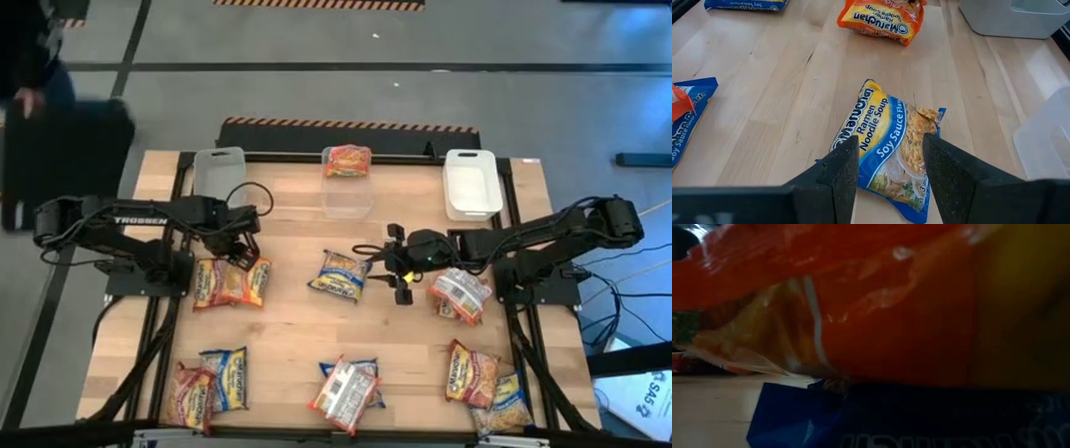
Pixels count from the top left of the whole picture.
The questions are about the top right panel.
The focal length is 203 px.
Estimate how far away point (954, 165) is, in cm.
7.3
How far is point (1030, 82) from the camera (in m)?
0.340
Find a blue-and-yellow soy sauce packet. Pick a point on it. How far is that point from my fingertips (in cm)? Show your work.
Where the fingertips would meet: at (889, 145), depth ≈ 10.9 cm
Blue-and-yellow soy sauce packet: at (889, 146), depth ≈ 20.9 cm
Ahead = object depth − fingertip depth = 20.9 − 10.9 = 10.0 cm
Right of the fingertips ≈ 1.0 cm
Down from the fingertips ≈ 1.8 cm
Straight-line distance = √(ahead² + right² + down²) = √(10.0² + 1.0² + 1.8²) = 10.2 cm
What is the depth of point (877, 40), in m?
0.357
